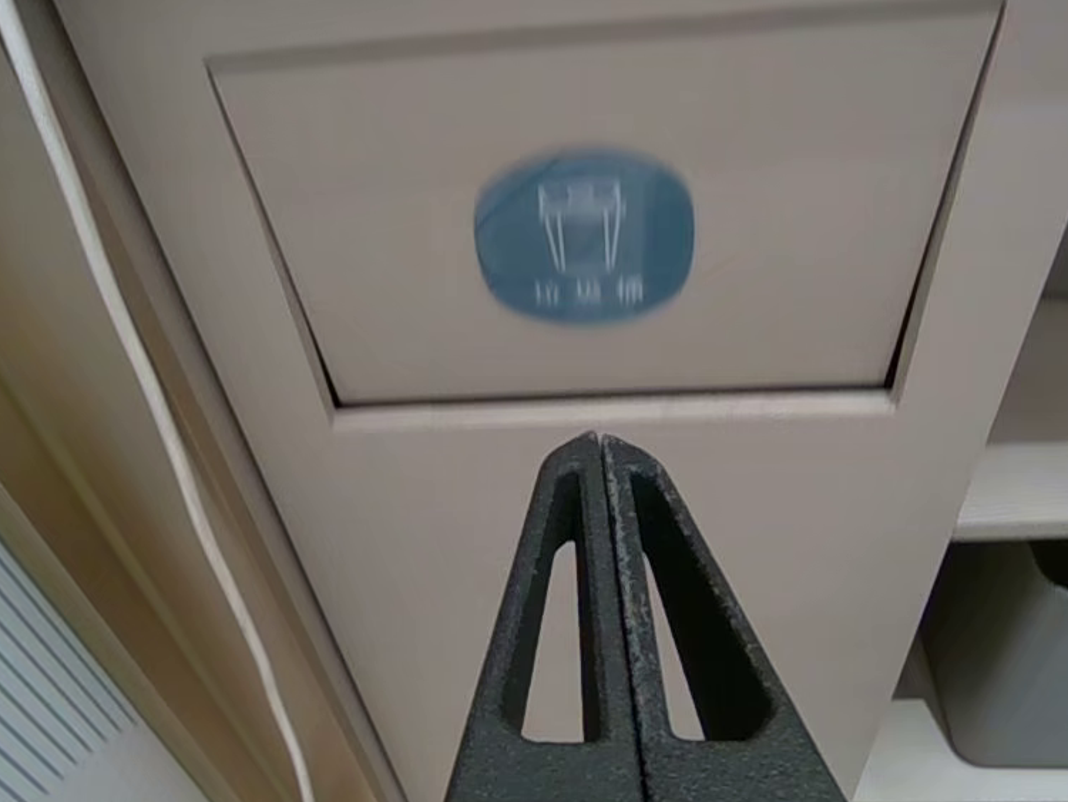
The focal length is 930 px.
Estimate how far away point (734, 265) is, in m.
0.435
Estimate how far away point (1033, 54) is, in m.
0.340
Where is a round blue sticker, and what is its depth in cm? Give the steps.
Pixel: (585, 217)
Edge pixels: (476, 243), (692, 230)
Apparent size = sqrt((692 - 476)^2 + (243 - 230)^2) = 216 px
True size ≈ 10.1 cm
Distance from the camera = focal length * true size / apparent size = 930 * 10.1 / 216 = 43.5 cm
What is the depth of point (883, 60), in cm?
34.9
